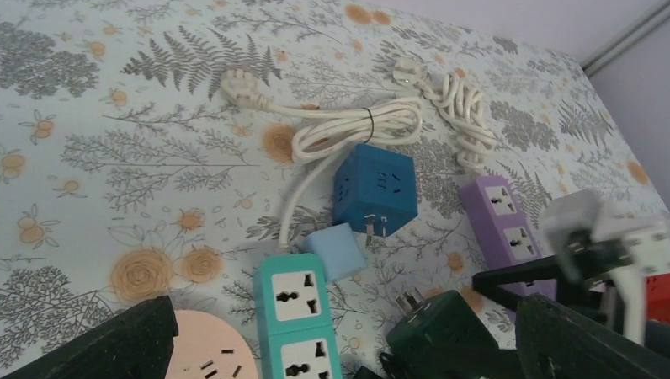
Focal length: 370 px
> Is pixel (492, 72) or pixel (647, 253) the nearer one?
Pixel (647, 253) sits closer.
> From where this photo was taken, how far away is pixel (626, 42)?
About 0.68 metres from the camera.
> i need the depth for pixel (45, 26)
Maybe 0.32 metres.
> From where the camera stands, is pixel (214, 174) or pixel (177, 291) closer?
Looks like pixel (177, 291).
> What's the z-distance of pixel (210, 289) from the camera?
The camera is 0.28 metres from pixel (210, 289).
